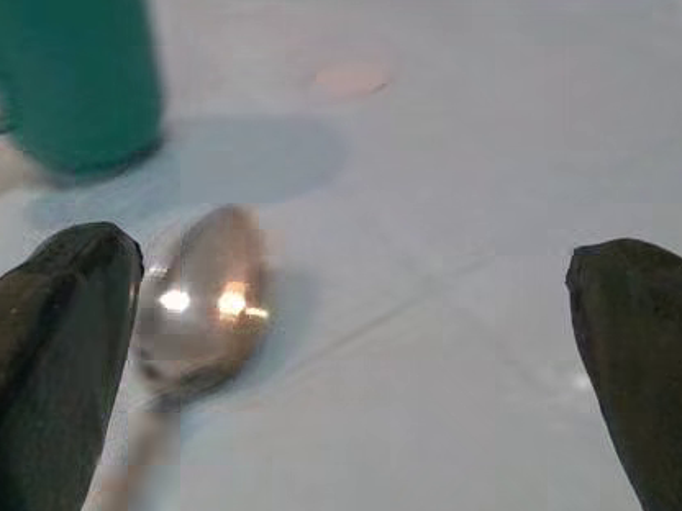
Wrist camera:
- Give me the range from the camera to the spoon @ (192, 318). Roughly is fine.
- Somewhere near 19cm.
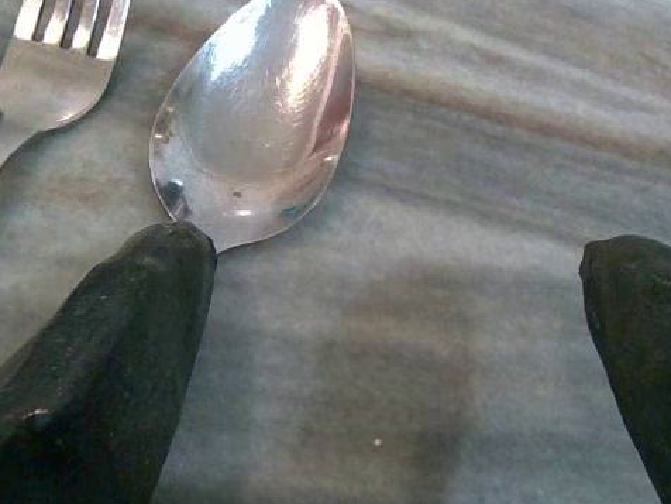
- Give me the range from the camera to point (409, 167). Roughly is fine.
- Somewhere near 14cm.
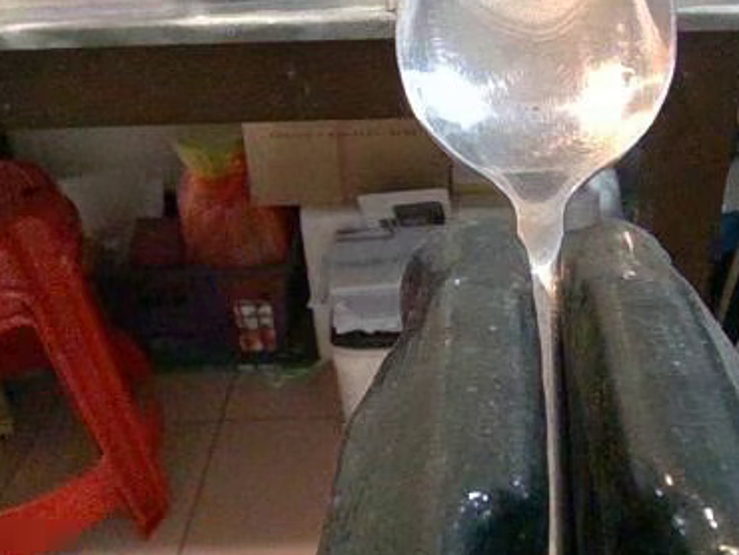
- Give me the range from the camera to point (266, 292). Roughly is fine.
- Somewhere near 135cm.
